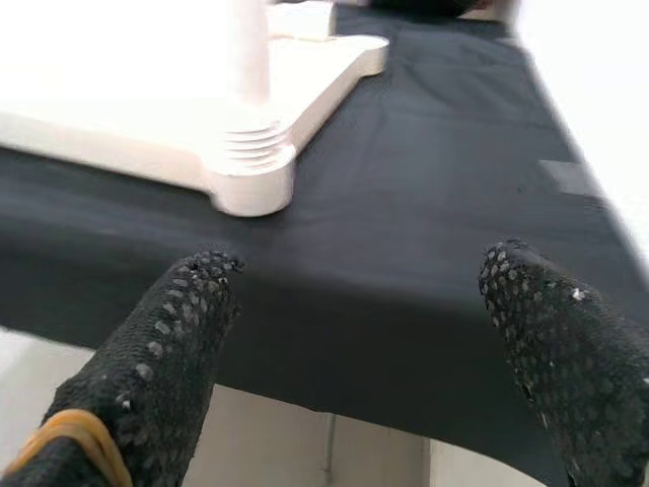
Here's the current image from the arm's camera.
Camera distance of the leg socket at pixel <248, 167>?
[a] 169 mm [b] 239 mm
b
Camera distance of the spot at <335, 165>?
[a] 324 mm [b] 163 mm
a
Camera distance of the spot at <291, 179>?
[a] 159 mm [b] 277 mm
b
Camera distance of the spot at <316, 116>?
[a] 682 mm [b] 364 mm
b
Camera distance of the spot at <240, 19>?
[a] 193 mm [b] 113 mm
a
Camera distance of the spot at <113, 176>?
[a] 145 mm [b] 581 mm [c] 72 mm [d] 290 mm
d
